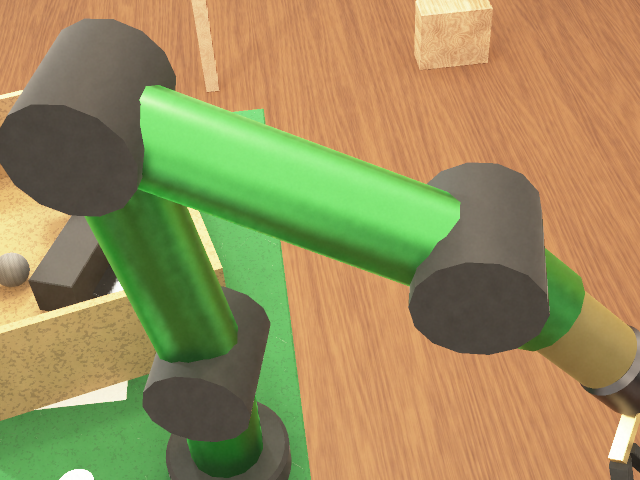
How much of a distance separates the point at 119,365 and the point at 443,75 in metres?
2.190

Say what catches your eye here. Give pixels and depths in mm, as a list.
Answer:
- ball [13,269]: 998 mm

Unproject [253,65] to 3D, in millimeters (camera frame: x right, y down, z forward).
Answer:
(-225, -590, 2997)

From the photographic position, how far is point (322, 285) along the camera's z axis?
2248mm

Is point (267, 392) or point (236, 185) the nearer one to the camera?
point (236, 185)

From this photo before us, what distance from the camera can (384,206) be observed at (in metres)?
0.552

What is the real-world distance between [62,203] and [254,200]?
0.122m

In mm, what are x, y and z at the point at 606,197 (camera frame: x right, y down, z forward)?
(787, -117, 2433)

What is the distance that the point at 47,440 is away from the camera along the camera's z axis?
873 millimetres

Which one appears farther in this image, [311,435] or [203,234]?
[311,435]

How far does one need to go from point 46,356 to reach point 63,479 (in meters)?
0.187

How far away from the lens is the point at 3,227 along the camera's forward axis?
1.099m

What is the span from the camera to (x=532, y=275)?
0.534m

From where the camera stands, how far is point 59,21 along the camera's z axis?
128.96 inches

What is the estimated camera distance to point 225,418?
2.301 feet

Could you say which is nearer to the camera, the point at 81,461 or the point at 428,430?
the point at 81,461

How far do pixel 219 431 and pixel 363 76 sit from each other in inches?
91.28

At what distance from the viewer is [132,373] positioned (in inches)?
36.11
